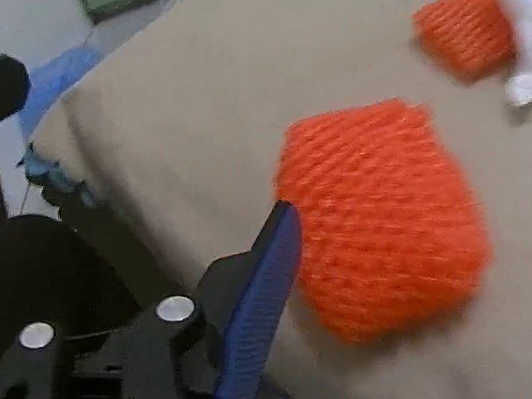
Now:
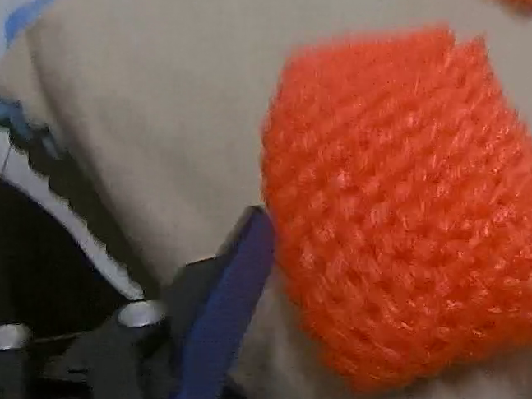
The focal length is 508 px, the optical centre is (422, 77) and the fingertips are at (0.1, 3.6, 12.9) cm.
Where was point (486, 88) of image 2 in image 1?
[430, 141]
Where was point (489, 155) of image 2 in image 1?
[432, 185]
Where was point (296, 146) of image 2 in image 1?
[298, 183]
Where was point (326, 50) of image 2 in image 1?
[314, 119]
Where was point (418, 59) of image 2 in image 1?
[381, 123]
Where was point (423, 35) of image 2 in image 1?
[384, 106]
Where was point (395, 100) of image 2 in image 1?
[365, 151]
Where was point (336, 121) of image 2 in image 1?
[324, 166]
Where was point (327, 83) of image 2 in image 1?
[317, 141]
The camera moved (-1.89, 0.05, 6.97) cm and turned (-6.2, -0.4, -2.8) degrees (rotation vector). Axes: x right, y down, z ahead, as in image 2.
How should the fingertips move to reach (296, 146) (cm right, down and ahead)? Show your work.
Same point in image 1: (298, 183)
Lens distortion: too large to triangulate
Depth ≈ 13.9 cm
Right of the camera ≈ -3.6 cm
Down from the camera ≈ 1.9 cm
From the fingertips = (right, down, depth) - fingertips = (-3.6, 1.9, 13.9) - (0.1, 3.6, 12.9) = (-3.7, -1.7, 1.0) cm
Would the fingertips close on that exact spot? maybe
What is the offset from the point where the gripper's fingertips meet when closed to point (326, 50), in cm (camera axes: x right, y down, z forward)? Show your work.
Same point in image 1: (314, 119)
Lens distortion: small
With the camera's turn undone = (314, 119) rotated by (6.2, 0.4, 2.8) degrees = (317, 59)
Parallax in x = 317 - 326 = -9 px, too small to triangulate
Depth ≈ 16.7 cm
Right of the camera = (x - centre x) * depth / focal length = (326 - 422) * 16.7 / 508 = -3.2 cm
Down from the camera = (y - centre y) * depth / focal length = (50 - 77) * 16.7 / 508 = -0.9 cm
From the fingertips = (right, down, depth) - fingertips = (-3.2, -0.9, 16.7) - (0.1, 3.6, 12.9) = (-3.3, -4.5, 3.8) cm
Would the fingertips close on that exact spot? no
